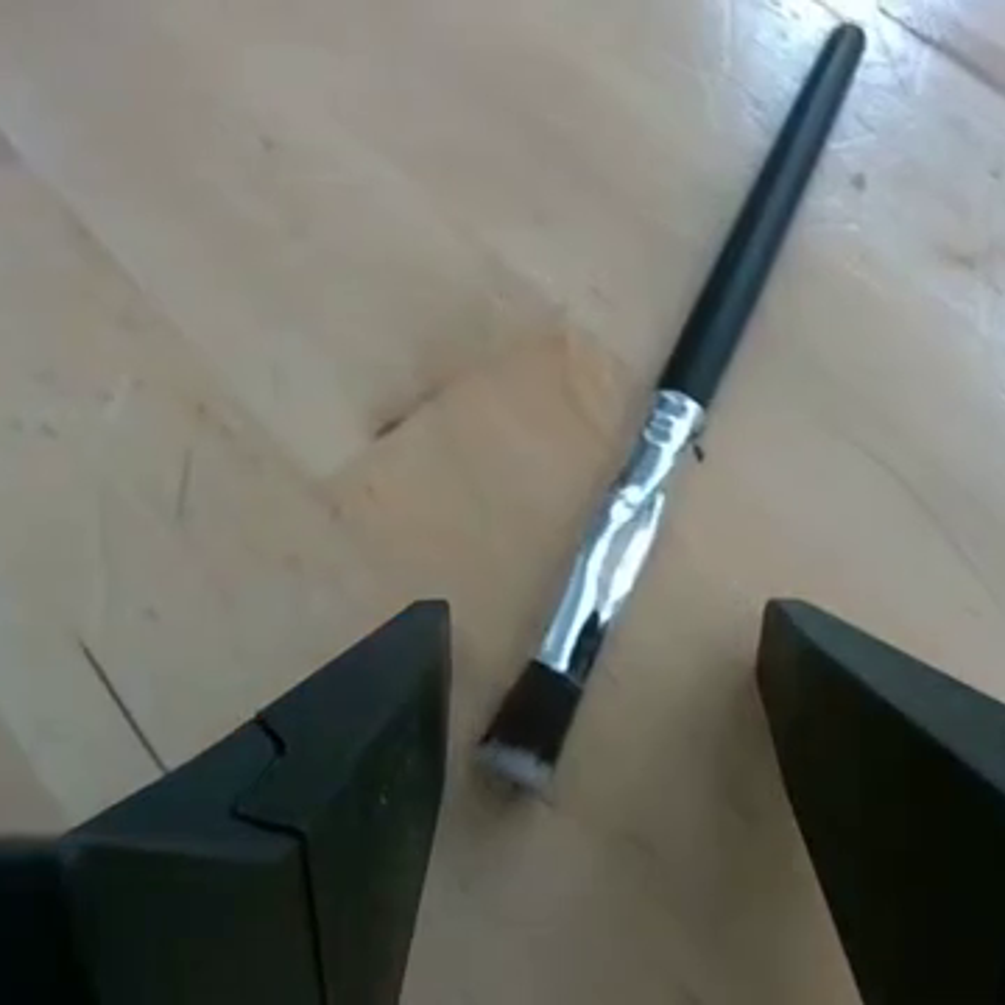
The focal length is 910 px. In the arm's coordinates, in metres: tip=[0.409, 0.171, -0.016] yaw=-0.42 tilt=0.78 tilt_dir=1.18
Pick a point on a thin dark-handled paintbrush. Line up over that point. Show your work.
Thin dark-handled paintbrush: pixel (663, 420)
Spot straight below the gripper: (631, 651)
Error right in the picture: about 0.005 m
Error up in the picture: about 0.028 m
Picture right, in the arm's axes = (cos(yaw), sin(yaw)) = (cos(-0.42), sin(-0.42)) = (0.913, -0.408)
Picture up, in the arm's axes = (-sin(yaw), cos(yaw)) = (0.408, 0.913)
Move = error right * picture right + error up * picture up = 0.005 * (0.913, -0.408) + 0.028 * (0.408, 0.913) = (0.016, 0.024) m
Target = tip + move = (0.409, 0.171) + (0.016, 0.024) = (0.425, 0.195) m
Distance to move = sqrt(0.016^2 + 0.024^2) = 0.029 m
Lined up before moving (within 0.02 m)? 0.029 >= 0.02, so no
